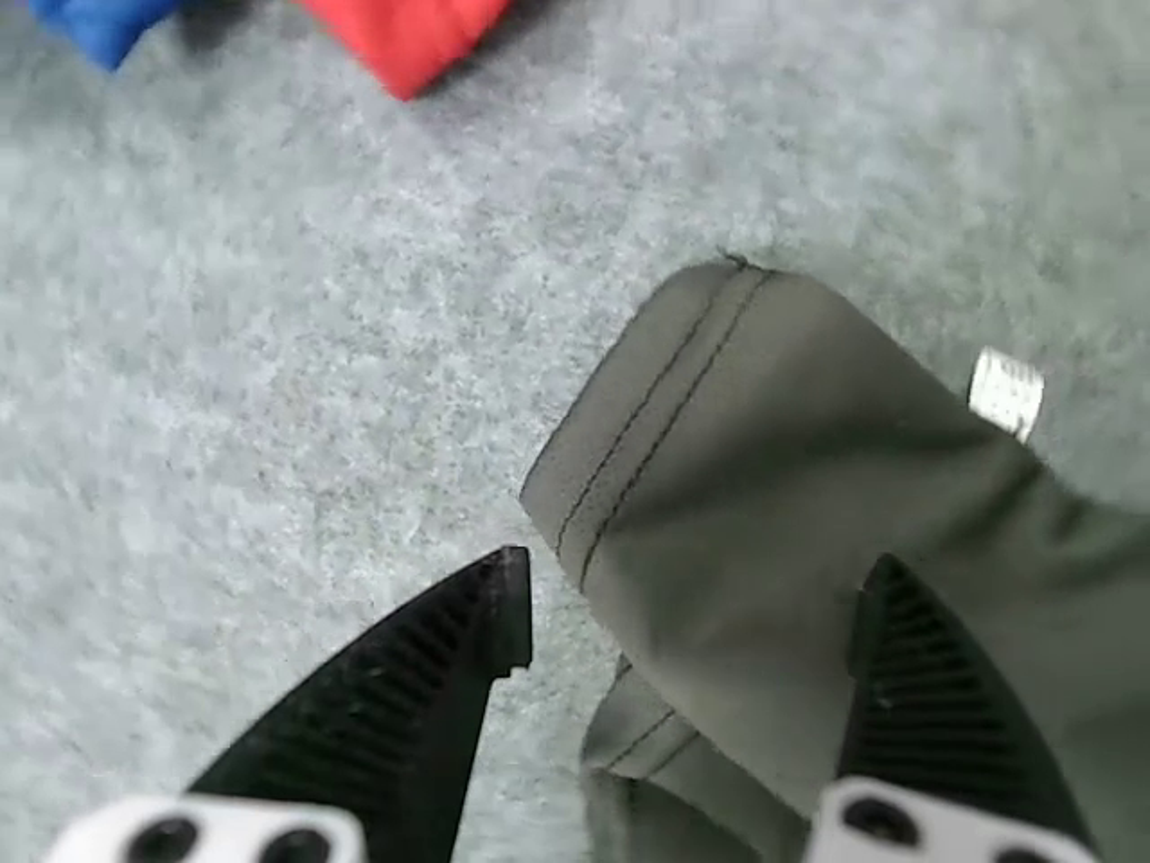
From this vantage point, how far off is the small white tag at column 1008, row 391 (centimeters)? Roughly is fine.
16 cm.

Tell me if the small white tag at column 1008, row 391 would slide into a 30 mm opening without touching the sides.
Yep.

